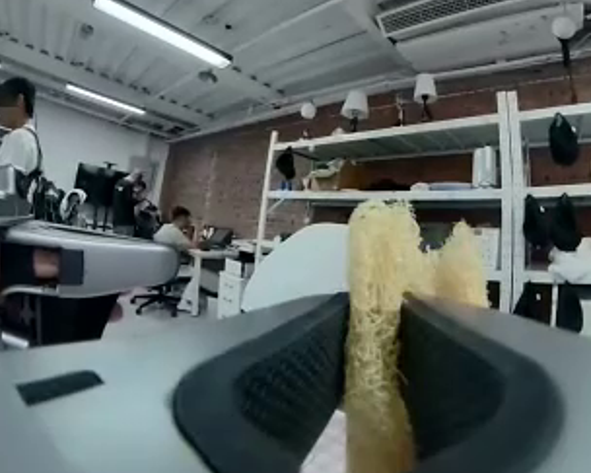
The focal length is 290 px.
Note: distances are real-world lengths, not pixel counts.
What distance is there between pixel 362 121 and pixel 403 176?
2.501 feet

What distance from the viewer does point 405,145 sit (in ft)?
6.252

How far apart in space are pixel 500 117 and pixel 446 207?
2.940ft

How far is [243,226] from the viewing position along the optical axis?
3851 millimetres

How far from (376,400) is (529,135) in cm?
193.3

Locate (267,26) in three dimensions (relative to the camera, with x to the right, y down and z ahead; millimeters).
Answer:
(-352, -1811, 2190)

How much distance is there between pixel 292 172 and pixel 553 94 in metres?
2.126

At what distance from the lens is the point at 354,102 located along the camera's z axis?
195.3cm

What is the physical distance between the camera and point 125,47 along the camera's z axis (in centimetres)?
286.4

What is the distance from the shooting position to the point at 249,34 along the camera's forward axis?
92.56 inches

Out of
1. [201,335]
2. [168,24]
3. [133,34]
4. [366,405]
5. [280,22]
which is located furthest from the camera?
[133,34]

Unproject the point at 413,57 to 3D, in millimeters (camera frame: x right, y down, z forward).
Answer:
(869, -1364, 1817)

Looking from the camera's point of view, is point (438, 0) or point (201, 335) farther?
point (438, 0)

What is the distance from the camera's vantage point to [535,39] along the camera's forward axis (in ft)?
3.901

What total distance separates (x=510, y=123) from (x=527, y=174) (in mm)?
592

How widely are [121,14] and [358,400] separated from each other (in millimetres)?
2591

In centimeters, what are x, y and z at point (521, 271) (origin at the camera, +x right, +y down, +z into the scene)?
(106.3, 23.9, 117.2)

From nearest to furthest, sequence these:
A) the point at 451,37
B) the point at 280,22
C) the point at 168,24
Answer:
the point at 451,37 < the point at 168,24 < the point at 280,22

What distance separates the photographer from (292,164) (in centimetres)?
233.4

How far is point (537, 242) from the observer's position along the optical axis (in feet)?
3.529

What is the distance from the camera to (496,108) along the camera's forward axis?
1.678m

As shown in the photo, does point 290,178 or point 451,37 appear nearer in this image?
point 451,37
